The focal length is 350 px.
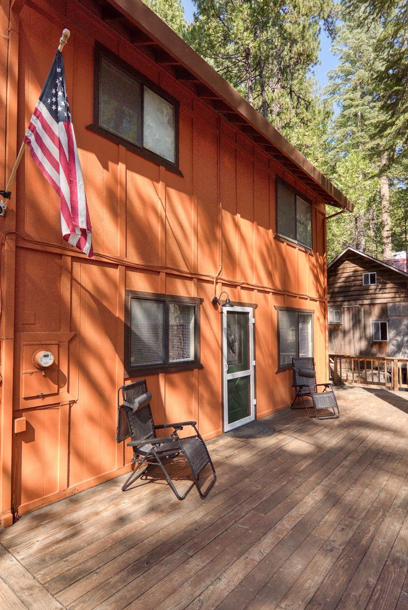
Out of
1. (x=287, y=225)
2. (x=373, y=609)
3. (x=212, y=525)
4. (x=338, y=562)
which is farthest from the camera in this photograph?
(x=287, y=225)

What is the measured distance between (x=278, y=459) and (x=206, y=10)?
577 inches

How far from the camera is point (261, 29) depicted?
12498mm

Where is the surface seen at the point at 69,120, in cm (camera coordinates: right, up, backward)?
(-114, 155, -301)

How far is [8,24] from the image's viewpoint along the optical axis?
3156 millimetres

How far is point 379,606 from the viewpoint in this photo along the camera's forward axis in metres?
2.06

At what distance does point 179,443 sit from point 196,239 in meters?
2.89

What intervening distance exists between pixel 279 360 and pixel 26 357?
5060mm

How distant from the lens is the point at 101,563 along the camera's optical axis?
8.01 ft

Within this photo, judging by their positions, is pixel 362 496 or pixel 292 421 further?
pixel 292 421

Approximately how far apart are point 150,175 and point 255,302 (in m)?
3.07

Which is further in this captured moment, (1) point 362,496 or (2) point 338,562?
(1) point 362,496

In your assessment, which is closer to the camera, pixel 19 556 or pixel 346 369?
pixel 19 556

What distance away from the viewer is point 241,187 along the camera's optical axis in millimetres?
6234

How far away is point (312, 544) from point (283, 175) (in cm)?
683

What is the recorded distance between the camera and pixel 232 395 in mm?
5793

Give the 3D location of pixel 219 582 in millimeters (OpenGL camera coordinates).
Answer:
(98, -1777, -2247)

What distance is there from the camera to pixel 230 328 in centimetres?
589

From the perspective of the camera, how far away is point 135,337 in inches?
166

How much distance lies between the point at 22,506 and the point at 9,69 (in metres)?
3.84

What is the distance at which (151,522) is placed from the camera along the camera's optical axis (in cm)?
297

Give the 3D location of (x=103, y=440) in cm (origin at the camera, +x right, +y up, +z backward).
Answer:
(-107, -144, -376)

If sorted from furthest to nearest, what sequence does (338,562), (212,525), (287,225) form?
(287,225) → (212,525) → (338,562)
